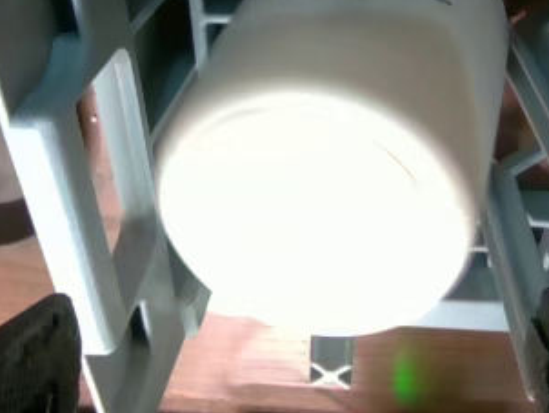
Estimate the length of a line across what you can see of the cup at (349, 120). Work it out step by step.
Actual size: about 5.9 cm
Endpoints: (184, 93), (493, 144)
Apparent size = sqrt((493 - 184)^2 + (144 - 93)^2) = 313 px
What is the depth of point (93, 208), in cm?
11.9
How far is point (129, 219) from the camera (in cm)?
15.0
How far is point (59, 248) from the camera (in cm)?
11.7
